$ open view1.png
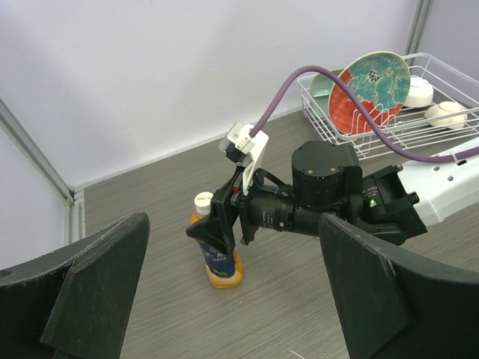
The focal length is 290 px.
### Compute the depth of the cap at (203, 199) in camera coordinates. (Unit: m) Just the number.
0.417

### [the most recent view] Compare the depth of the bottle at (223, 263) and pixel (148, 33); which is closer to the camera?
bottle at (223, 263)

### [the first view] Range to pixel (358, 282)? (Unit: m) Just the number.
0.101

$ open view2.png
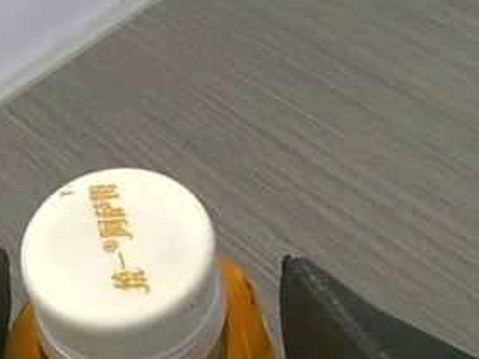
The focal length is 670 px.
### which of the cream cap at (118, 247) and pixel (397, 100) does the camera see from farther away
pixel (397, 100)

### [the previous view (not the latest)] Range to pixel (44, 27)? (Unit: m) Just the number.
0.597

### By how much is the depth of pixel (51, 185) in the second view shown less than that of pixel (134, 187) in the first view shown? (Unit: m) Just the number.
0.406

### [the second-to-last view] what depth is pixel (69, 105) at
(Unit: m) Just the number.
0.706

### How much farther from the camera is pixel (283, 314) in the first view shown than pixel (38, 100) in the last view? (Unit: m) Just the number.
0.081

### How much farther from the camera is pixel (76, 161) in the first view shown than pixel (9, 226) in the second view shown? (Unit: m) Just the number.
0.437

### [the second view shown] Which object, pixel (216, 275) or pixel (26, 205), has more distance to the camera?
pixel (26, 205)

